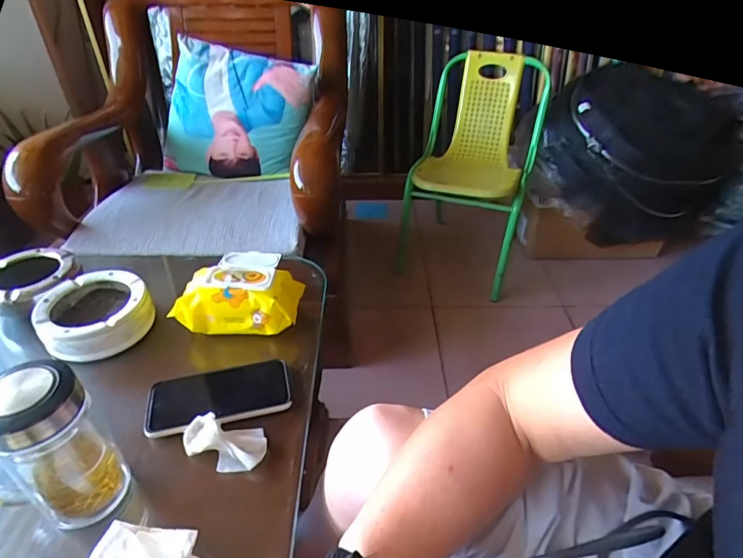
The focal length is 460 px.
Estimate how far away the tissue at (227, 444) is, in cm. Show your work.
Opposite edges: (183, 432), (264, 457)
Physical size parallel to the image plane ≈ 9.3 cm
Size in the image = √((264 - 183)² + (457 - 432)²) = 85 px
Distance from the camera = focal length × physical size / size in the image = 460 × 9.3 / 85 = 50.3 cm
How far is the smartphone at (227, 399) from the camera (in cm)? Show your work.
Opposite edges: (146, 412), (289, 382)
Physical size parallel to the image plane ≈ 17.8 cm
Size in the image = √((289 - 146)² + (412 - 382)²) = 146 px
Distance from the camera = focal length × physical size / size in the image = 460 × 17.8 / 146 = 56.1 cm
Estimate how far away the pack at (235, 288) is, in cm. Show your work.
Opposite edges: (175, 299), (299, 301)
Physical size parallel to the image plane ≈ 18.2 cm
Size in the image = √((299 - 175)² + (301 - 299)²) = 124 px
Distance from the camera = focal length × physical size / size in the image = 460 × 18.2 / 124 = 67.5 cm
